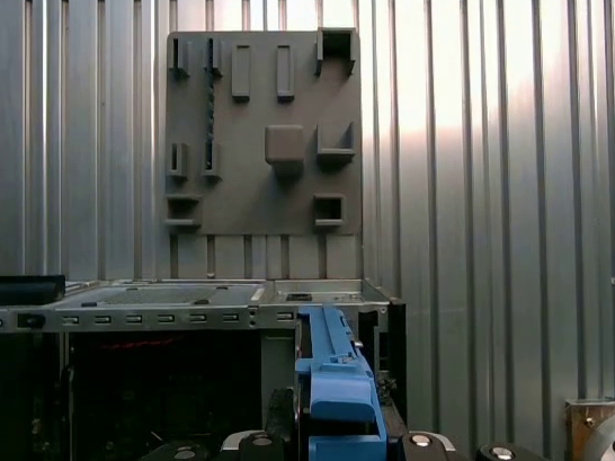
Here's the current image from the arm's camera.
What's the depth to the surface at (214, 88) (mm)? 466
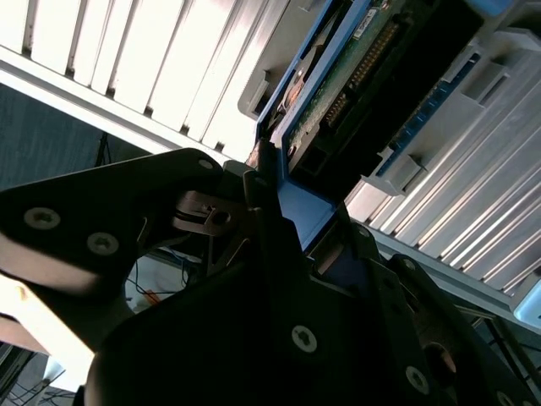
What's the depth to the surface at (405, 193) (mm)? 352
